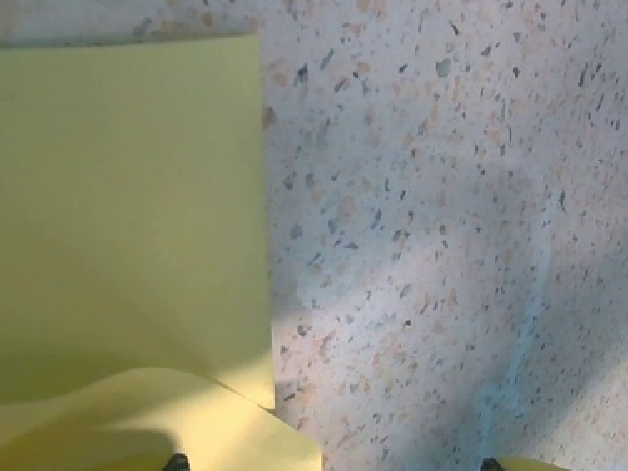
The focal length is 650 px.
Is distance camera to the partly folded yellow paper at <25, 217> smaller than 8.8 cm? Reply YES or NO.
Answer: YES
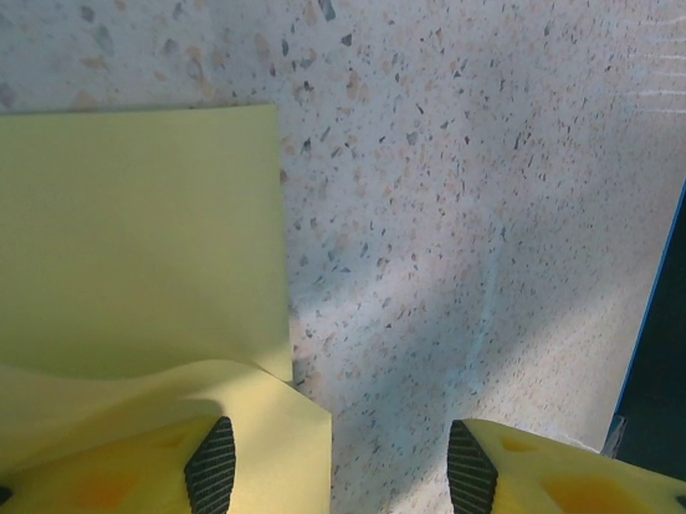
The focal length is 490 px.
Is distance camera to the spot at <597, 169> smaller than 10 cm? Reply YES or NO.
Answer: NO
